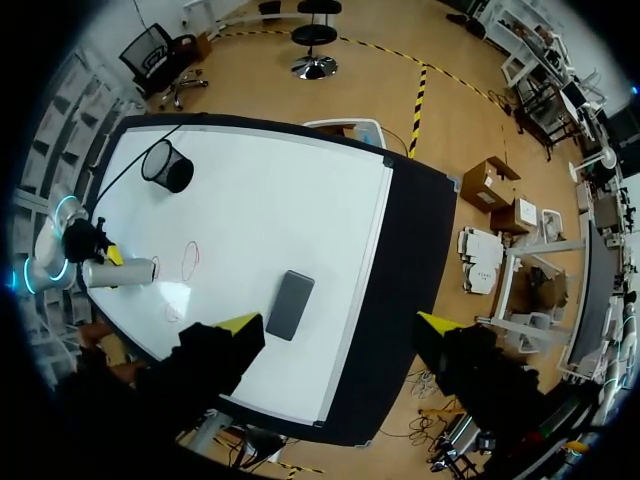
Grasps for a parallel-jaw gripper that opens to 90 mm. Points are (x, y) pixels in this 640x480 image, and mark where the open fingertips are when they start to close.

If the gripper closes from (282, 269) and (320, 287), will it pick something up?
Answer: No

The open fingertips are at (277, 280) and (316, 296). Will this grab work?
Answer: Yes

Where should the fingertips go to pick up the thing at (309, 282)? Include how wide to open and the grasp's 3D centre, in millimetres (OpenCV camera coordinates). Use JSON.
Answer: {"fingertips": [[272, 296], [310, 312]], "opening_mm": 70, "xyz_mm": [-75, 110, 344]}

